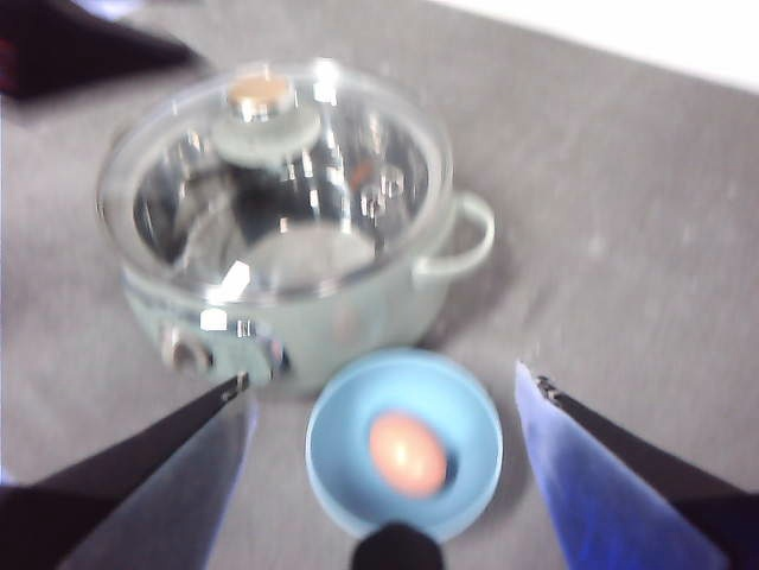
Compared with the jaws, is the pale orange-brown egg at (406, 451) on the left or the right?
right

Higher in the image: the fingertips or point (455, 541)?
The fingertips

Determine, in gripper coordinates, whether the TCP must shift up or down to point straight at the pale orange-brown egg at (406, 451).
Down

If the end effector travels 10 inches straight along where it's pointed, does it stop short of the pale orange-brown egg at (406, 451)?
No

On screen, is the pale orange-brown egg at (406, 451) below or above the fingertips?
Below

